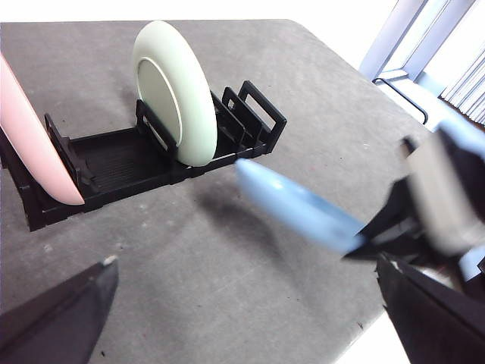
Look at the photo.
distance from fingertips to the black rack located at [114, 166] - 430 mm
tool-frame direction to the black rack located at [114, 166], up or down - down
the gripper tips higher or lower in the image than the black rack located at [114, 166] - lower
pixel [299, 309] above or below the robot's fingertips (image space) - below
